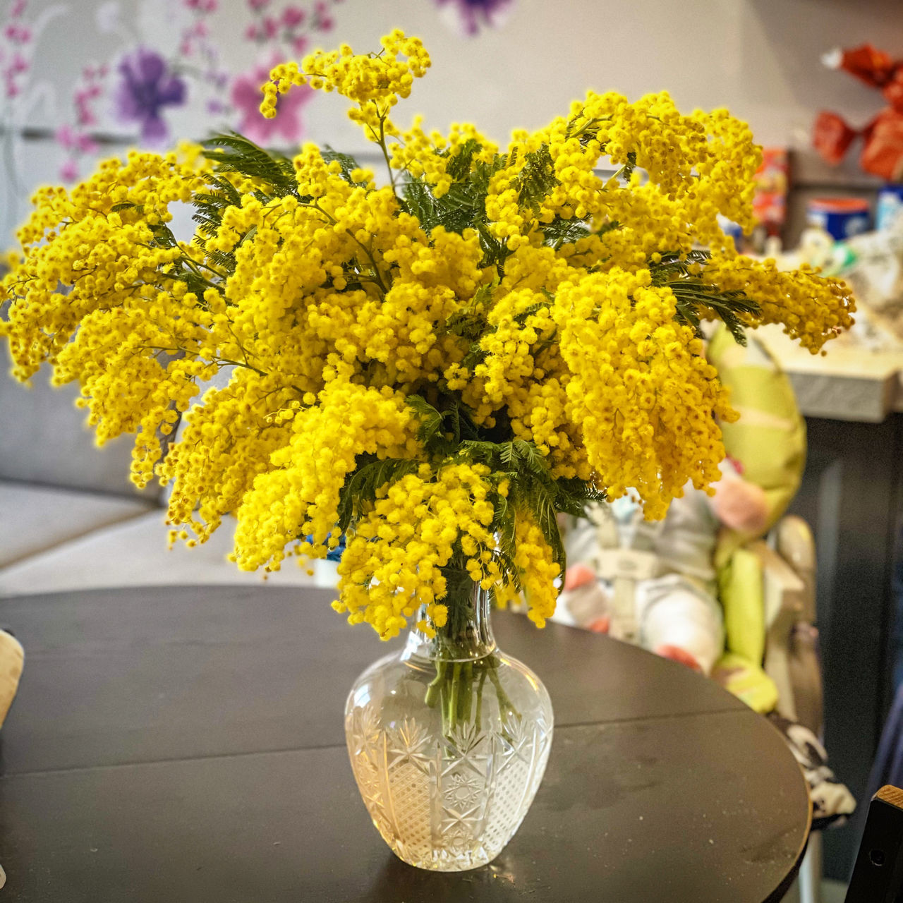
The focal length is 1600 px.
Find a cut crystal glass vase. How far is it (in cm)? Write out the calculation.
Pixel: (448, 739)
Opposite edges: (437, 870), (464, 583)
Apparent size = sqrt((464 - 437)^2 + (870 - 583)^2) = 288 px
True size: about 21.7 cm
Depth = focal length * true size / apparent size = 1600 * 21.7 / 288 = 120.6 cm
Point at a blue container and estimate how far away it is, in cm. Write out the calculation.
Pixel: (839, 216)
Opposite edges: (806, 211), (869, 220)
Apparent size = sqrt((869 - 806)^2 + (220 - 211)^2) = 64 px
True size: about 10.3 cm
Depth = focal length * true size / apparent size = 1600 * 10.3 / 64 = 257.5 cm
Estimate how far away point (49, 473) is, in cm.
271.4
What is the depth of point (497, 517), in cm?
109.0
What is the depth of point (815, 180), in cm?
274.5
